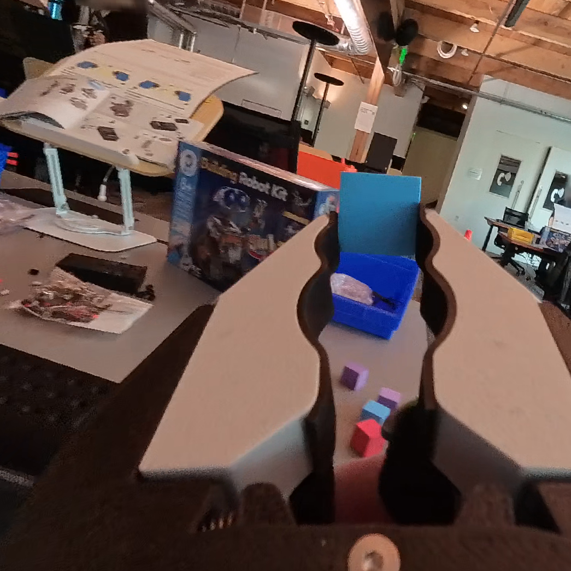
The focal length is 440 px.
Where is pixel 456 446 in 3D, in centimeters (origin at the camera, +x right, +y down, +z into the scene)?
(2.8, 2.6, 6.8)

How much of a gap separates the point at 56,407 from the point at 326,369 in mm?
393

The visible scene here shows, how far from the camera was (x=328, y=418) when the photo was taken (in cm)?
7.8

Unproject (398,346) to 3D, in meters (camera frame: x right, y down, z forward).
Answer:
(0.205, 0.104, 0.742)

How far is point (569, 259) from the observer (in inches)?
140.18

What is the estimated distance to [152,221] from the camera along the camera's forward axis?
1.14 m

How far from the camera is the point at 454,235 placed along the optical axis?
11.0cm

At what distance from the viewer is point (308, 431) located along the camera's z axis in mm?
72

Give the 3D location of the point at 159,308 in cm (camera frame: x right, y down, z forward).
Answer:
(-16.4, 3.0, 68.6)

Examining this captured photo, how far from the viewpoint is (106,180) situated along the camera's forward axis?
2515 mm

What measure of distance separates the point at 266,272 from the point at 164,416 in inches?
1.57

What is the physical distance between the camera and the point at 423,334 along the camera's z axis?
82.4cm

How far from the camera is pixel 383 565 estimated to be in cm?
5.2

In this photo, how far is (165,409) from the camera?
3.08 inches
